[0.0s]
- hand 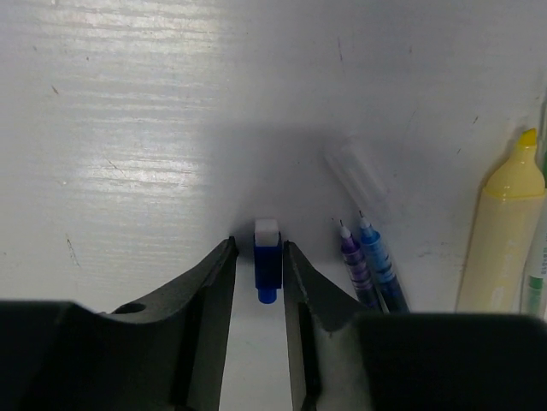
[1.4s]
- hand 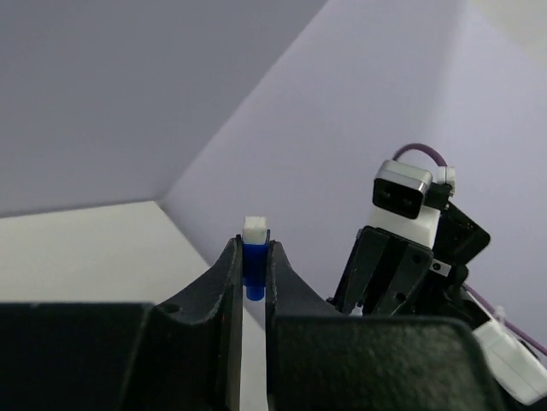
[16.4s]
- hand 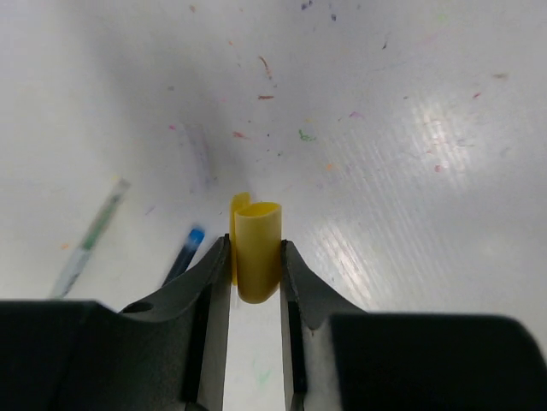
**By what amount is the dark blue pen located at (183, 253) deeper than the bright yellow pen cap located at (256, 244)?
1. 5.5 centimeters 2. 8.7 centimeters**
2

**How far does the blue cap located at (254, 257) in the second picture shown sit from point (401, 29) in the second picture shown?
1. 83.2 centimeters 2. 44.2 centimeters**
1

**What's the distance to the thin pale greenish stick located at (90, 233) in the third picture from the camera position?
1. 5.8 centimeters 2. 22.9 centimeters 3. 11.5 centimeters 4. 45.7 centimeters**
2

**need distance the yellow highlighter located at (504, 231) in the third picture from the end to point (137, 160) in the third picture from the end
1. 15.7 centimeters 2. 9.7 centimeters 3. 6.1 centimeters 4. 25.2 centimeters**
1

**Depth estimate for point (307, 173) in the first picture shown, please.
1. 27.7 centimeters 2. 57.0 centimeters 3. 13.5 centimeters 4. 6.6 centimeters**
3

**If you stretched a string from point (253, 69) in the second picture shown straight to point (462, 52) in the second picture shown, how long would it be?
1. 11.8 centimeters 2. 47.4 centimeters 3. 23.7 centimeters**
2

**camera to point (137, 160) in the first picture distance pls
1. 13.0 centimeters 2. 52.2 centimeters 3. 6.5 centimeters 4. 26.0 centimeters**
1

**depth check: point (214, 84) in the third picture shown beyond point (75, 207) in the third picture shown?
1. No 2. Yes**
1

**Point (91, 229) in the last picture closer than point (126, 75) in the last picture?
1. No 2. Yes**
1

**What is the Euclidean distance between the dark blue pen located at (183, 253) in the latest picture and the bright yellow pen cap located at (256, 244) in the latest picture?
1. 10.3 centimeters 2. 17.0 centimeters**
1

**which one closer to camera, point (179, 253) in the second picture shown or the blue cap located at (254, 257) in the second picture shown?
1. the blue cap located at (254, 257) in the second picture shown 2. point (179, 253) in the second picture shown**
1

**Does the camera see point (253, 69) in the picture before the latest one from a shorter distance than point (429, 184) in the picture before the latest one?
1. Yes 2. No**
2

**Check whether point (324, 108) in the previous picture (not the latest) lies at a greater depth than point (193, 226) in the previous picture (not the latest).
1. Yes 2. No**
2

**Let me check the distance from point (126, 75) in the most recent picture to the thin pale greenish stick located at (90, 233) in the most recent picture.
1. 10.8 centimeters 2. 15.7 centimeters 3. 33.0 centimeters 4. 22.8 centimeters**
1

